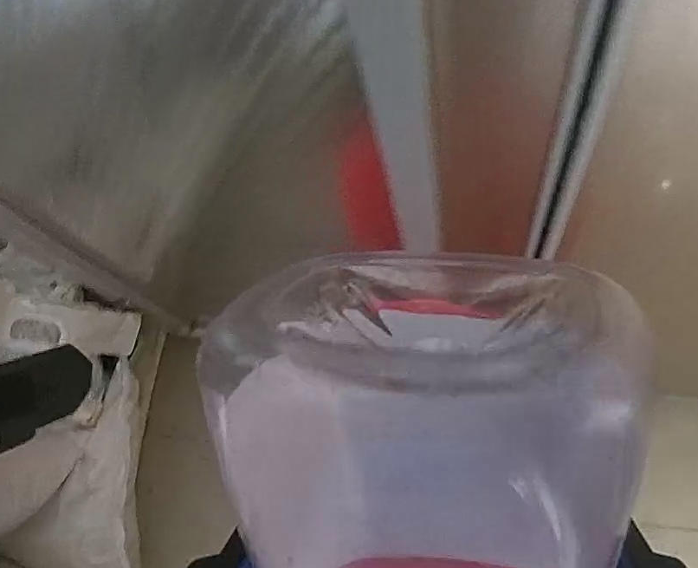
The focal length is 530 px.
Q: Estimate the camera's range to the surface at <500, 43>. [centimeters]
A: 17.1 cm
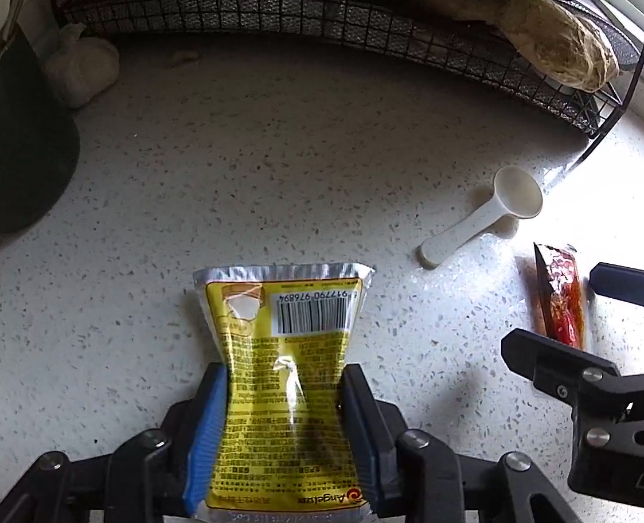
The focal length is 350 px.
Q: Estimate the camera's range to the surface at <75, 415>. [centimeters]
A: 10.5 cm
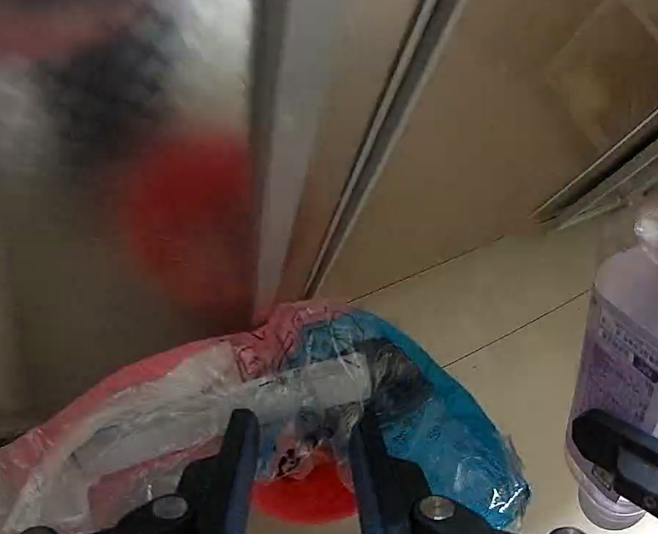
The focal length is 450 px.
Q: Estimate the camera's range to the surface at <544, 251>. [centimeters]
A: 82.7 cm
